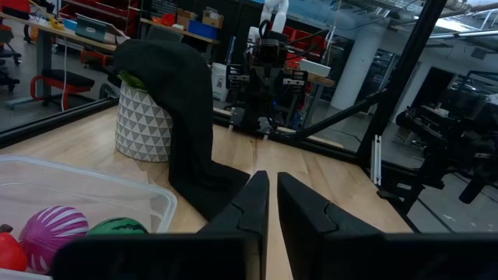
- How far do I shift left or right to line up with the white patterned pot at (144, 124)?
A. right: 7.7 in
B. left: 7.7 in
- B.
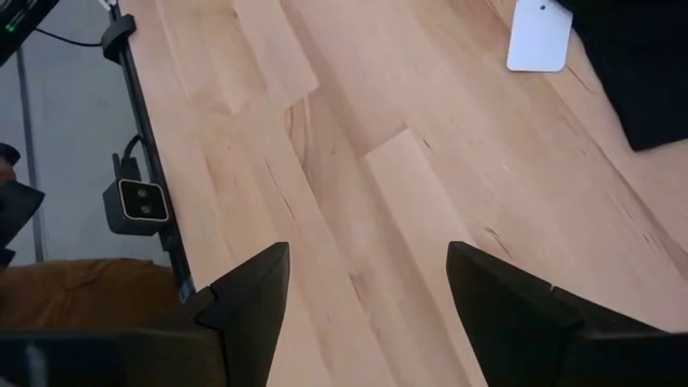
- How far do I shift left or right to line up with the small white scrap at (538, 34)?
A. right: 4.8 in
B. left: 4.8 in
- A.
